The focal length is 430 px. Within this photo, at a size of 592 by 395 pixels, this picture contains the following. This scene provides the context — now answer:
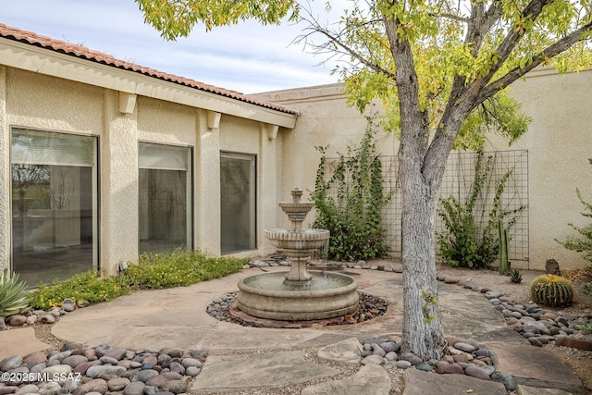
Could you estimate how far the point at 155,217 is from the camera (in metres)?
8.27

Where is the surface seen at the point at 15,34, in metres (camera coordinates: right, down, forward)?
(-3.64, -2.11, 5.54)

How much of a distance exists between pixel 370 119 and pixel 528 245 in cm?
450

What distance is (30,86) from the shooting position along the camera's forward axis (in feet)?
20.3

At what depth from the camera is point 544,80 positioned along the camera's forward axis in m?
8.84

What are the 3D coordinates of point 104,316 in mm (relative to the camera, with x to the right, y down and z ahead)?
(-2430, 1510, 5414)

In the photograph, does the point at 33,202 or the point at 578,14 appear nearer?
the point at 578,14

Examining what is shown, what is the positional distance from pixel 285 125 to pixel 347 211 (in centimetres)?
280

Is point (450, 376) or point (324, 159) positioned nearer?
point (450, 376)

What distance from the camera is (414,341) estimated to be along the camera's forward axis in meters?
3.91

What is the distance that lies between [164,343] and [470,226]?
22.8ft

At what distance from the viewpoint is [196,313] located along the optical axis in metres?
5.64

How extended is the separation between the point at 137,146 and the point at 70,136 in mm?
1170

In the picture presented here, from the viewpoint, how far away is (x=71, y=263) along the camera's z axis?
6.82 metres

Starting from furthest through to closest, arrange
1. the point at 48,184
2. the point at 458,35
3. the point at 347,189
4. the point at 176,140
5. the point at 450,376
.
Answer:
1. the point at 347,189
2. the point at 176,140
3. the point at 48,184
4. the point at 458,35
5. the point at 450,376

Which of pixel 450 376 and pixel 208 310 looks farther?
pixel 208 310

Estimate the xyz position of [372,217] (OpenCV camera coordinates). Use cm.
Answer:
(182, 49, 1020)

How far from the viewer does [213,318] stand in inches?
213

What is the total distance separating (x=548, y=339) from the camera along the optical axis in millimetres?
4668

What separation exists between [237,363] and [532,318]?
3.95 meters

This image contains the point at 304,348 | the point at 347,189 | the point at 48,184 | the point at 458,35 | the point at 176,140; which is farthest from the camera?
the point at 347,189

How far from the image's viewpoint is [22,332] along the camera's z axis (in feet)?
15.6

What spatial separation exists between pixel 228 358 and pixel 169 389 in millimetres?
739
